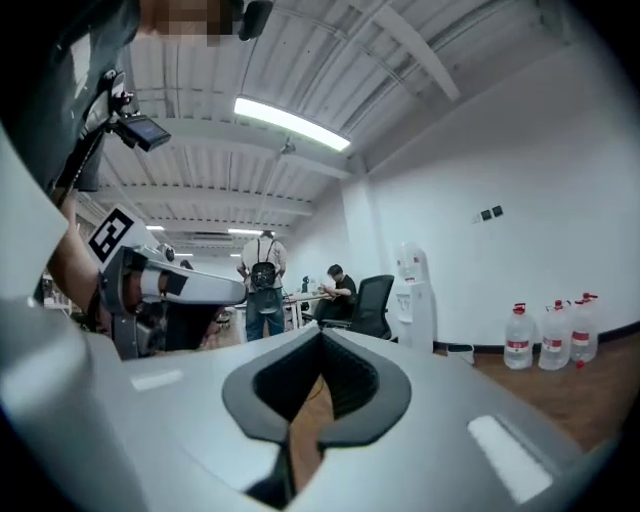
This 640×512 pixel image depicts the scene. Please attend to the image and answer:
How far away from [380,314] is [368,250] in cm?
96.6

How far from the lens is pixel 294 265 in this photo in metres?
4.65

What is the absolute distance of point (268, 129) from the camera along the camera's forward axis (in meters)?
1.67

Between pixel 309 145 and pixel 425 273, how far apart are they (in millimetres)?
2258

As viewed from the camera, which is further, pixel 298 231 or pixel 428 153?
pixel 298 231

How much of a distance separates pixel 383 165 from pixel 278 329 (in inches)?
98.09

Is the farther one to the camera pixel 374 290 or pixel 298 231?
pixel 298 231

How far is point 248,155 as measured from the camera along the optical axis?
6.782 feet

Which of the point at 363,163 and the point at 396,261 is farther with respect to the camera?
the point at 363,163

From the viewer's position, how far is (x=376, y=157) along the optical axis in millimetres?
2001

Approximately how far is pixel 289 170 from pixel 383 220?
183.2 cm

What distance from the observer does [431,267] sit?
1.49m

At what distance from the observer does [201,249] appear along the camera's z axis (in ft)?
13.38

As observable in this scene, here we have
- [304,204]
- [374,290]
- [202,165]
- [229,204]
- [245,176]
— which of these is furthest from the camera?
[304,204]

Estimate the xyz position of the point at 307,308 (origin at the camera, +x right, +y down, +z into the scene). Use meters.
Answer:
(-0.302, 1.287, 3.675)

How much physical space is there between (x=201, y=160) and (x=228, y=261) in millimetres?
3164

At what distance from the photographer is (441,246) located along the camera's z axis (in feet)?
4.56

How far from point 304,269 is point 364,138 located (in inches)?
125.80

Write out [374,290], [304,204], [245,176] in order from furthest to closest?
[304,204] > [245,176] > [374,290]

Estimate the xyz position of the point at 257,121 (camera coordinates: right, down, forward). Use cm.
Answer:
(-79.8, -169.1, 151.2)

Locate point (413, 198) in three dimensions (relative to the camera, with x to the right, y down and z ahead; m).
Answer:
(1.121, -0.698, 1.633)

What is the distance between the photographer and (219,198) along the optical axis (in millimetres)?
2673

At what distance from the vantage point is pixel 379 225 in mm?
2022
